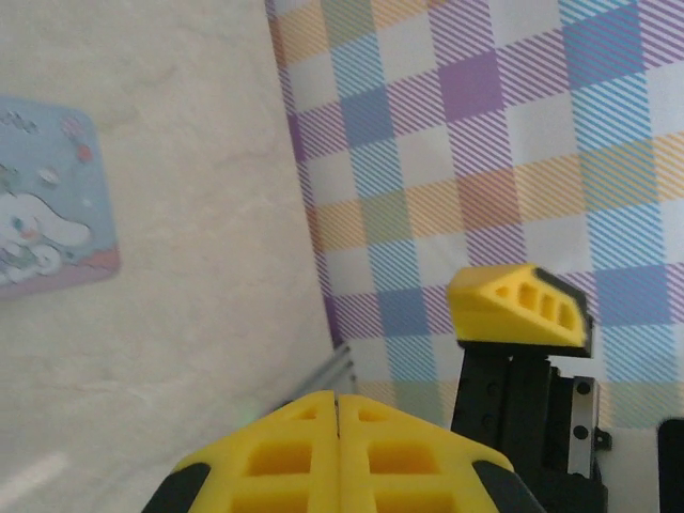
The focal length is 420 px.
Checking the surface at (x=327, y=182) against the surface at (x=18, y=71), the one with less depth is the surface at (x=18, y=71).
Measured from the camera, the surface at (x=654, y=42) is 55 centimeters away.
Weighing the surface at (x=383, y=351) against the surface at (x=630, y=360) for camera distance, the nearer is the surface at (x=630, y=360).
